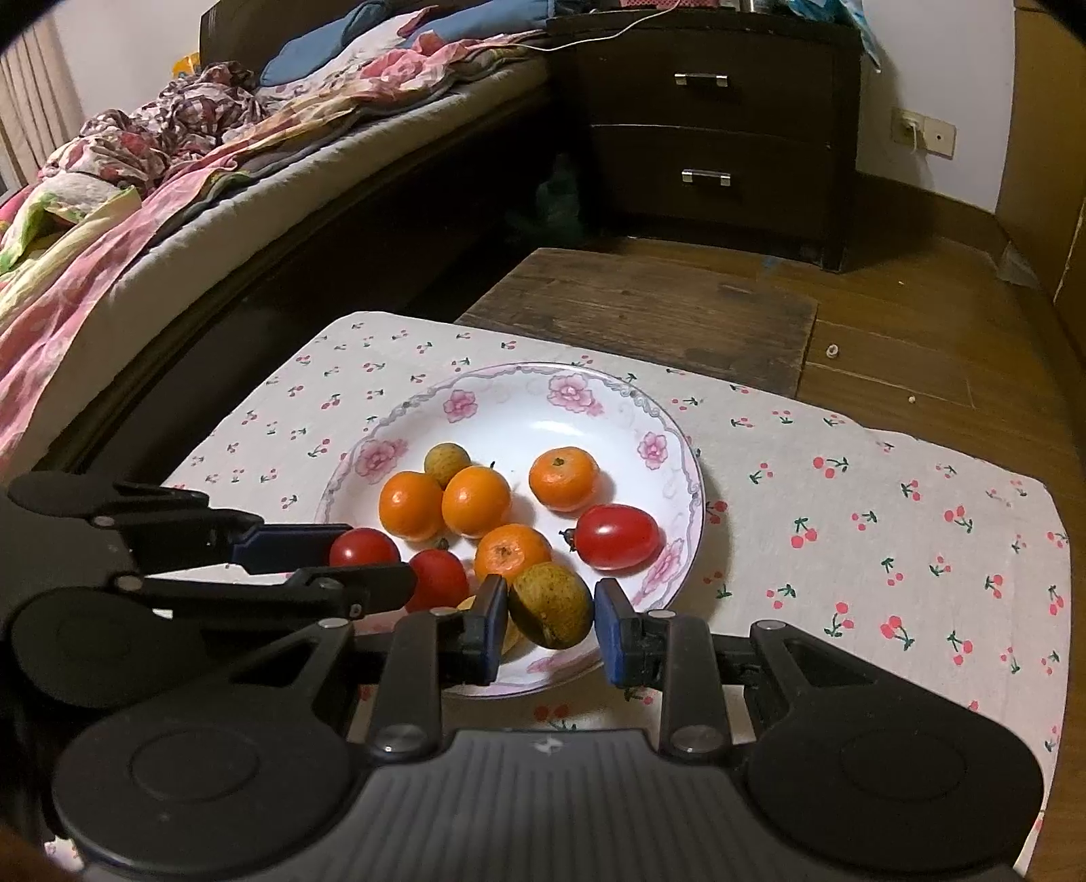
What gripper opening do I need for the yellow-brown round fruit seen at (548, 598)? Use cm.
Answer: ~2.3 centimetres
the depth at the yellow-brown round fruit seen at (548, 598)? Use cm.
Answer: ~13.8 centimetres
